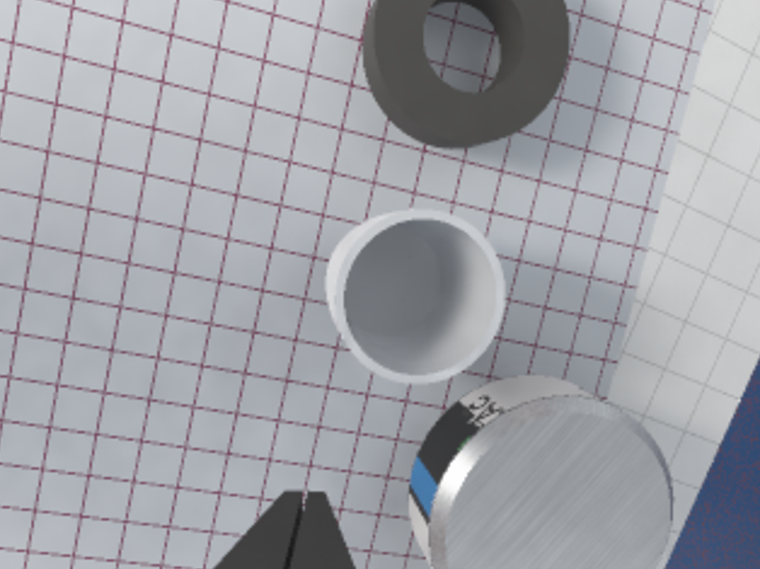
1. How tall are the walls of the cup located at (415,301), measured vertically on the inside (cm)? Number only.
4.3
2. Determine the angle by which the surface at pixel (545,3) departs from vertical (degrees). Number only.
90
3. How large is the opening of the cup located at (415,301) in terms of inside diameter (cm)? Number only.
4.2
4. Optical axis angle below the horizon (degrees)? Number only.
77
